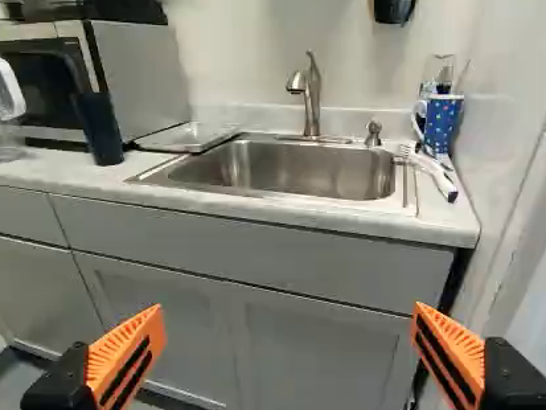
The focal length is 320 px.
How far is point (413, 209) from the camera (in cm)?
56.1
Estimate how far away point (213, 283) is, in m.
0.73
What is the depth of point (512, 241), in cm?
37.8
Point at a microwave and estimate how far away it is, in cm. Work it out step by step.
Position in the image: (72, 62)
Edge pixels: (70, 21), (70, 143)
Apparent span = 143 − 21 = 122 px
True span ≈ 30.9 cm
Depth = focal length × true span ÷ apparent span = 320 × 30.9 ÷ 122 = 81.0 cm
